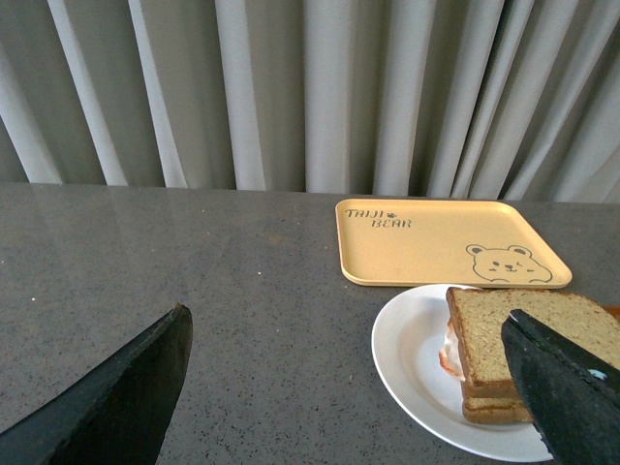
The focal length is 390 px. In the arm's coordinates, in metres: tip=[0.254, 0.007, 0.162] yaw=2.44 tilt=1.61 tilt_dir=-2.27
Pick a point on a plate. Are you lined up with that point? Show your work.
Plate: at (407, 359)
Where the gripper would land, going straight down: below the picture
Gap right in the picture ≈ 0.094 m
Gap up in the picture ≈ 0.199 m
Picture right, in the arm's axes = (cos(yaw), sin(yaw)) = (cos(2.44), sin(2.44)) = (-0.764, 0.645)
Picture up, in the arm's axes = (-sin(yaw), cos(yaw)) = (-0.645, -0.764)
Move = gap right · picture right + gap up · picture up = 0.094 · (-0.764, 0.645) + 0.199 · (-0.645, -0.764) = (-0.200, -0.091) m
New position = tip + move = (0.254, 0.007) + (-0.200, -0.091) = (0.054, -0.084) m
Length of the move = √((-0.200)² + (-0.091)²) = 0.220 m
Lined up (within 0.02 m)? 0.220 ≥ 0.02, so no
